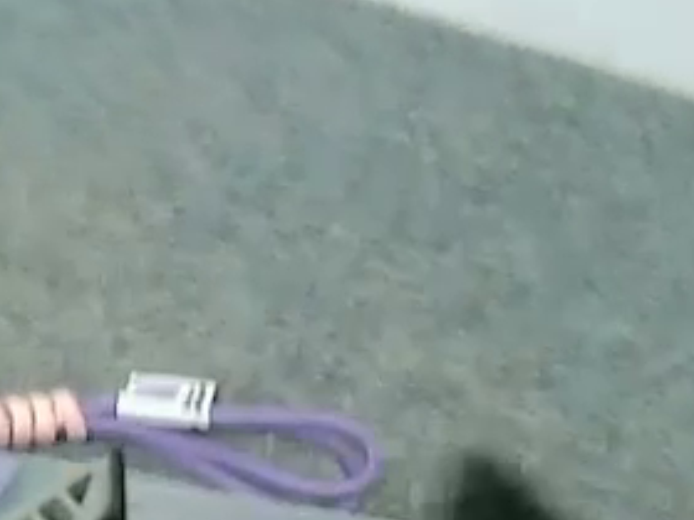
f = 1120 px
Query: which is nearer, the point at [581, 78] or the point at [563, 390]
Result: The point at [563, 390]
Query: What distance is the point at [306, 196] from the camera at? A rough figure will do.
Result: 44 cm
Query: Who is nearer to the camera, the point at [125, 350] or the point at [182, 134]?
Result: The point at [125, 350]
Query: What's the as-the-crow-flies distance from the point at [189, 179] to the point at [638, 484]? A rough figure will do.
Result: 19 cm
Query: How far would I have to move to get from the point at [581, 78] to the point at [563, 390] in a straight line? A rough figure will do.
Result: 19 cm
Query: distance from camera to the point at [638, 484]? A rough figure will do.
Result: 39 cm
